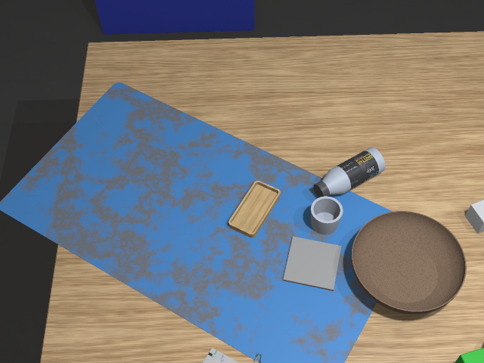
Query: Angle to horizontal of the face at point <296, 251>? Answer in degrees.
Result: 0°
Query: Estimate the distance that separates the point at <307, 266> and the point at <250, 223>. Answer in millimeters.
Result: 125mm
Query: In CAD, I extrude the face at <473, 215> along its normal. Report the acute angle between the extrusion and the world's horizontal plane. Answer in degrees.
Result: 1°
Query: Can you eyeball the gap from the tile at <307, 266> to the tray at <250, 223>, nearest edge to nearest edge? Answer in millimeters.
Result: 57mm
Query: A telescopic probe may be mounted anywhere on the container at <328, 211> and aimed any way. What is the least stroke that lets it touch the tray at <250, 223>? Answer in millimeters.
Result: 67mm
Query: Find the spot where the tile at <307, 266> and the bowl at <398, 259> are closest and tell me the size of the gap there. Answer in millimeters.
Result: 30mm
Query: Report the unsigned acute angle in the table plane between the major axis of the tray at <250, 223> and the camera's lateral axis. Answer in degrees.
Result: 61°
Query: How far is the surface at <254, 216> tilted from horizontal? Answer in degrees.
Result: 0°
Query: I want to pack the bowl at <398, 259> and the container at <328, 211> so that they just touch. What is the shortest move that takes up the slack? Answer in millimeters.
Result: 39mm
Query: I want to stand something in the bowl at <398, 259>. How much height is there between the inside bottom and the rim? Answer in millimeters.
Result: 44mm
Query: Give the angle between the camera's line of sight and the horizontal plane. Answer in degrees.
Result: 55°
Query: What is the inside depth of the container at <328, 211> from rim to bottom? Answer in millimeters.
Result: 39mm
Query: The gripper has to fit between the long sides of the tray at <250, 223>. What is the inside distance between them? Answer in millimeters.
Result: 45mm
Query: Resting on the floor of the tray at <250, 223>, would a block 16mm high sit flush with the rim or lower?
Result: No
